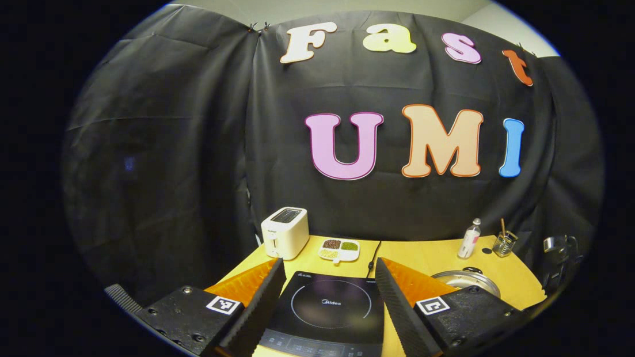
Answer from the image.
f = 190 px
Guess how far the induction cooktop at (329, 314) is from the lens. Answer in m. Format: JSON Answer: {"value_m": 0.32}
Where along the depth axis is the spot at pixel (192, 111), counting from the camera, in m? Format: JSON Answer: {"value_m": 0.54}
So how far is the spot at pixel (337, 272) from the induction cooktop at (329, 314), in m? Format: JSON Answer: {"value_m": 0.23}
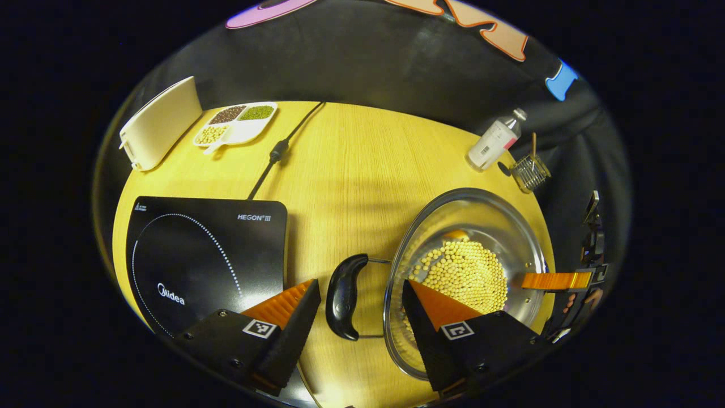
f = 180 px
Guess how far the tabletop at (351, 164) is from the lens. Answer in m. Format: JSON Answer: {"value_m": 0.27}
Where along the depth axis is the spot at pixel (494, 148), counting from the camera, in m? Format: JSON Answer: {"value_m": 0.26}
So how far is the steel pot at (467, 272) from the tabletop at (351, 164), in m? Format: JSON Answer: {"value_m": 0.25}
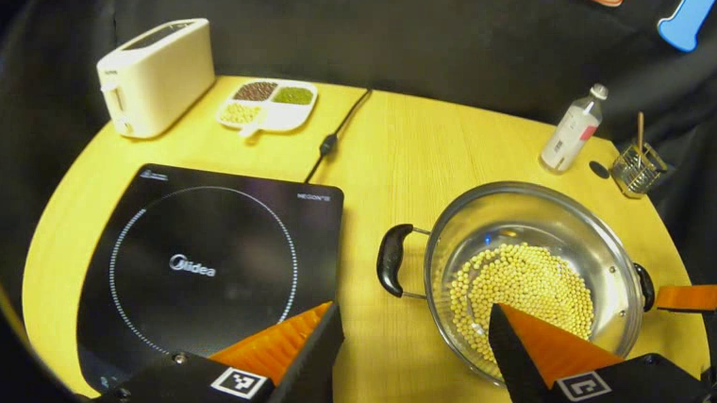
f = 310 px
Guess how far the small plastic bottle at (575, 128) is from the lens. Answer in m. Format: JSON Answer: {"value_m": 0.35}
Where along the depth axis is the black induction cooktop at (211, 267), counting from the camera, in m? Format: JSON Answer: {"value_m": 0.25}
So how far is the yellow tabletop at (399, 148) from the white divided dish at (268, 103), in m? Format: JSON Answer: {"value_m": 0.25}
